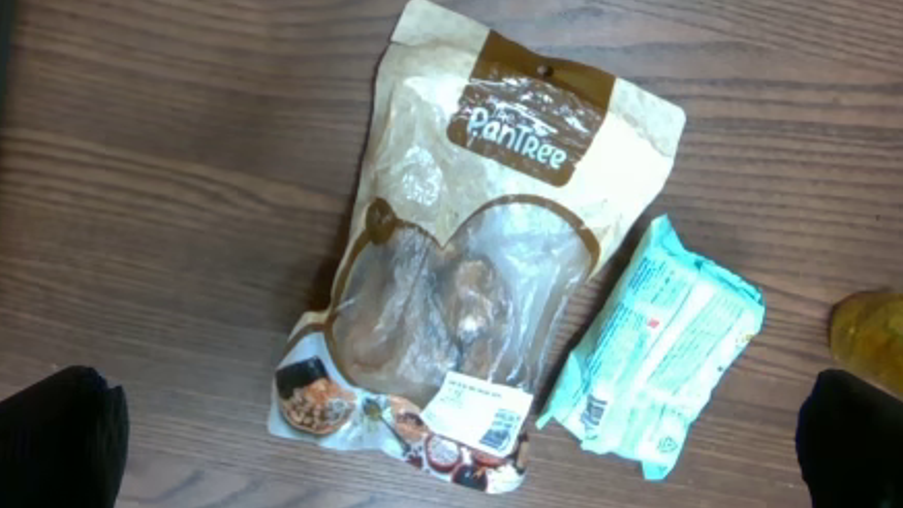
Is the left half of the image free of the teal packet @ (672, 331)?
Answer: yes
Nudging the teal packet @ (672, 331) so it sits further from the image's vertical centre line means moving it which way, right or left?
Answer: right
